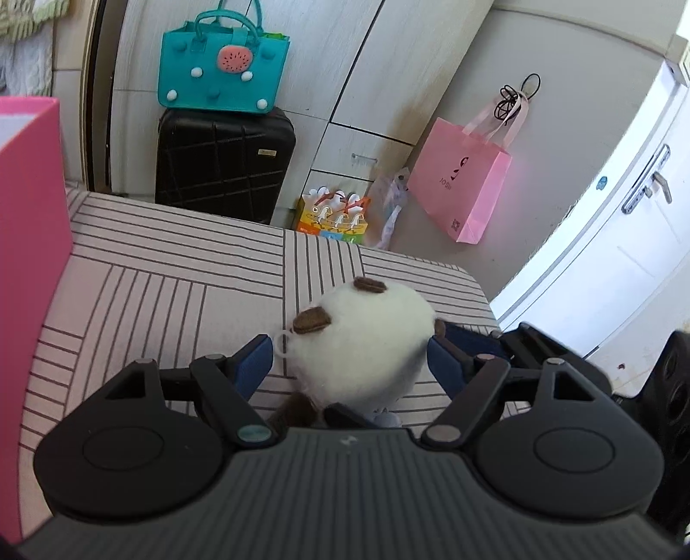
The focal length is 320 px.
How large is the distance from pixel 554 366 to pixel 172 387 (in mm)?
116

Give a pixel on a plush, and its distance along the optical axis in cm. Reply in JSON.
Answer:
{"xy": [362, 340], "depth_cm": 15.0}

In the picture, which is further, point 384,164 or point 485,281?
point 384,164

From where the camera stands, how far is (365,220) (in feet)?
3.987

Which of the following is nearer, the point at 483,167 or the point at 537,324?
the point at 483,167

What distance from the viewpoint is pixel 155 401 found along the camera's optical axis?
0.202 ft

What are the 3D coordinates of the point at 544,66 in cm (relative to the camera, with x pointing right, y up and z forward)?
(52.2, 52.8, 61.5)

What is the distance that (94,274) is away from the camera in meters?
0.168

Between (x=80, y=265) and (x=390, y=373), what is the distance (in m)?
0.213

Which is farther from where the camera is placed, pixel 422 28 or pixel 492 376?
pixel 422 28

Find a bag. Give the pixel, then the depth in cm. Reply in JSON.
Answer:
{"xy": [464, 180], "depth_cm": 77.8}

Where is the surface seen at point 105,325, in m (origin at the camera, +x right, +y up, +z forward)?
(-0.147, -0.036, 0.152)

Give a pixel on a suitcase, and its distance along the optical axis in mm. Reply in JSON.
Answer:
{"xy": [224, 163], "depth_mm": 732}

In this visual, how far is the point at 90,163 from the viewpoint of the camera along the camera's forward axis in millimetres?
611

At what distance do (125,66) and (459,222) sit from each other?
102.8cm

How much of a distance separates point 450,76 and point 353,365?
1.107 m

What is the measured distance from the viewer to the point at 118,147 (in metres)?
0.781

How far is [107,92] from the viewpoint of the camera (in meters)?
0.717

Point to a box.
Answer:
[29, 241]

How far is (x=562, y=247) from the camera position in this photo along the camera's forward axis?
0.631 m

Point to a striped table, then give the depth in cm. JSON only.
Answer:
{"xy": [172, 275], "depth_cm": 19.9}

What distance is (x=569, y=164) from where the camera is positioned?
56.3 cm

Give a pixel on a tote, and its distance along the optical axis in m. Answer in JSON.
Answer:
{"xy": [222, 71], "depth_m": 0.601}
